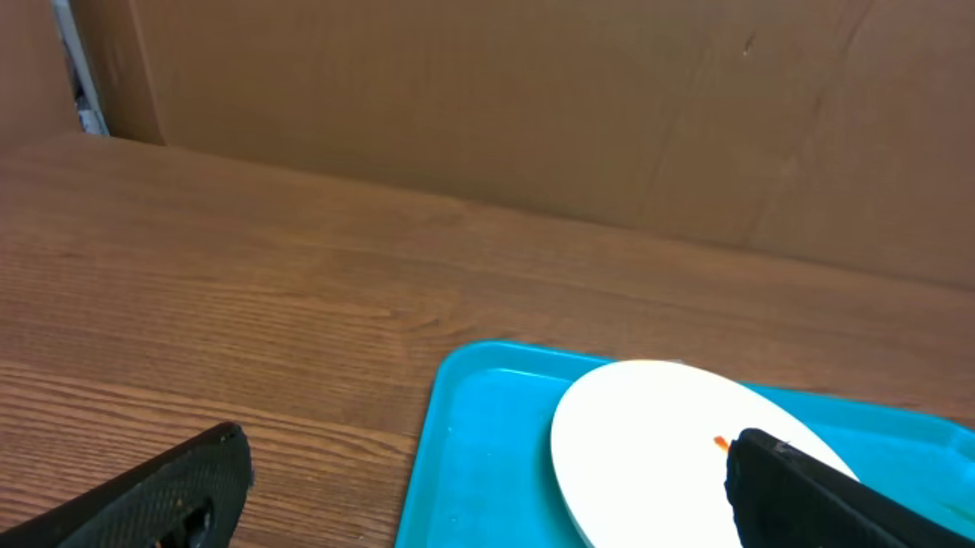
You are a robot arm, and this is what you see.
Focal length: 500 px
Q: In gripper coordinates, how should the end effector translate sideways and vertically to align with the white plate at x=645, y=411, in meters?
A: Right: 0.106 meters, down: 0.162 meters
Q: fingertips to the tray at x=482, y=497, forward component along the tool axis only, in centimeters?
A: 11.8 centimeters
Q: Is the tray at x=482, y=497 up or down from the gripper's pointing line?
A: Down
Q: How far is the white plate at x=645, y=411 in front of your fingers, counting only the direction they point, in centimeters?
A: 19.4 centimeters
